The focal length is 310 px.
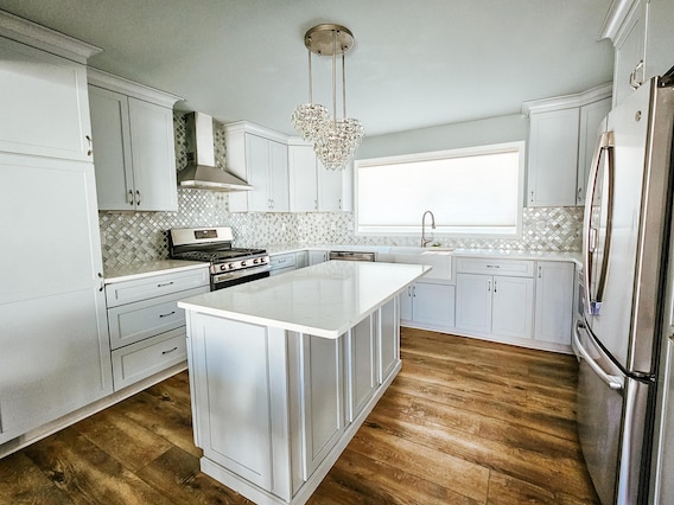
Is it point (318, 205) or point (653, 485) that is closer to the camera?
point (653, 485)

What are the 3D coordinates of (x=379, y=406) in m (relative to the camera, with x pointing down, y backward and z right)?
(1.05, -2.16, 0.29)

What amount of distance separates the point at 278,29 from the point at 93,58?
1354 mm

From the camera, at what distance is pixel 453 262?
330 cm

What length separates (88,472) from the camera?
5.32 ft

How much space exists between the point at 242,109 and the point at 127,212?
4.88ft

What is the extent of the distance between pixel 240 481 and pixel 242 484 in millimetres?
17

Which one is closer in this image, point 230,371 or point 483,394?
point 230,371

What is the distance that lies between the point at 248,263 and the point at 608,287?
2.75 meters

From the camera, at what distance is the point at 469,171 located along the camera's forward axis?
3.65 metres

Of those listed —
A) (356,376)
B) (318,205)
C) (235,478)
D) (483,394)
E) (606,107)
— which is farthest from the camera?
(318,205)

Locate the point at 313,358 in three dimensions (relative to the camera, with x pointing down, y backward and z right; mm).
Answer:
(470, -1392, -104)

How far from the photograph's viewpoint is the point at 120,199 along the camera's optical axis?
247 cm

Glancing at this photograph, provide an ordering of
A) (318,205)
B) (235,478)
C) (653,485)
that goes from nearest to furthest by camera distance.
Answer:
1. (653,485)
2. (235,478)
3. (318,205)

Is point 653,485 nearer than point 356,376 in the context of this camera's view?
Yes

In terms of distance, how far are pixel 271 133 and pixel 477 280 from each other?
9.85 ft

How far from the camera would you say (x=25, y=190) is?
5.50ft

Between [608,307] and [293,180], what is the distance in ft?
11.9

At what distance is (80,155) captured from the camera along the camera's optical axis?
189 cm

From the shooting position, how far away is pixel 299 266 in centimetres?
413

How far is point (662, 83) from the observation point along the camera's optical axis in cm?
108

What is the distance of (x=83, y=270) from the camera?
1943mm

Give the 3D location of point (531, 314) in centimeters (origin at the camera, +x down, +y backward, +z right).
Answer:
(59, -303, 186)
